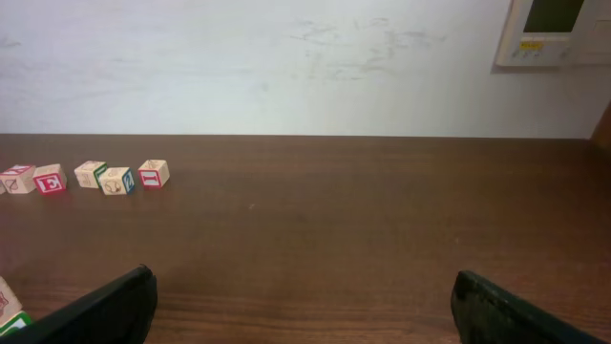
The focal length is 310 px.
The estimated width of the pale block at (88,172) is 35 millimeters.
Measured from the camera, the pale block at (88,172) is 444 millimeters away.
